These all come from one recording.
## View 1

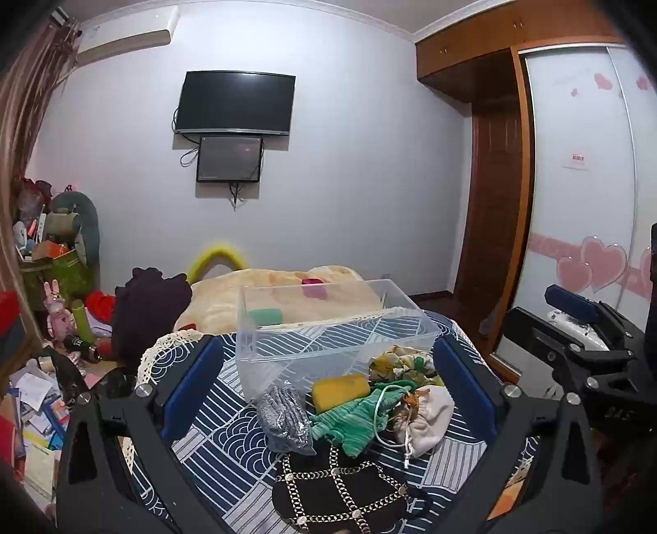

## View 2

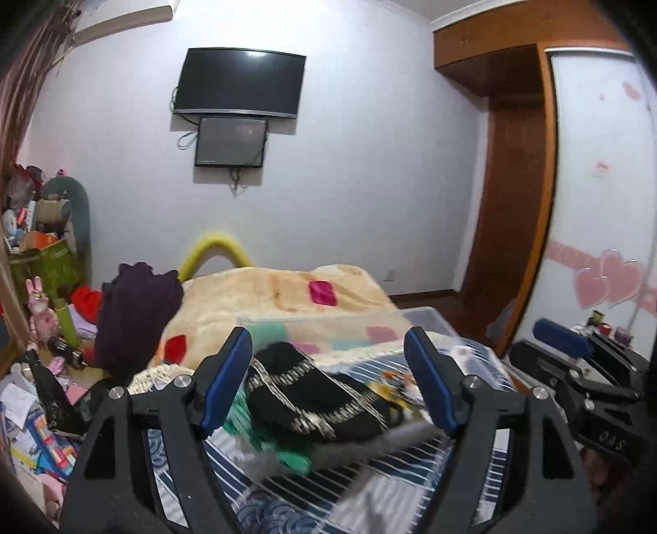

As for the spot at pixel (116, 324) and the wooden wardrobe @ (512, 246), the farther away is the wooden wardrobe @ (512, 246).
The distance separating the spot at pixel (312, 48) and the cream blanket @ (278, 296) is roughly 1.53 meters.
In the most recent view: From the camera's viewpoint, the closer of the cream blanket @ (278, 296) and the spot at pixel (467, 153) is the cream blanket @ (278, 296).
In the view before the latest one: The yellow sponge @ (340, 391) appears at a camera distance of 0.26 meters.
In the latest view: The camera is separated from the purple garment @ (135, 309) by 0.53 meters.
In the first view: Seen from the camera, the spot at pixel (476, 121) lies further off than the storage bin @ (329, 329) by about 1.46 meters.
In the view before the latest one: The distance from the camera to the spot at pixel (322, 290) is 0.41 meters.
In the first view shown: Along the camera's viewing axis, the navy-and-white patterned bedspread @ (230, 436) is 0.21 meters out.
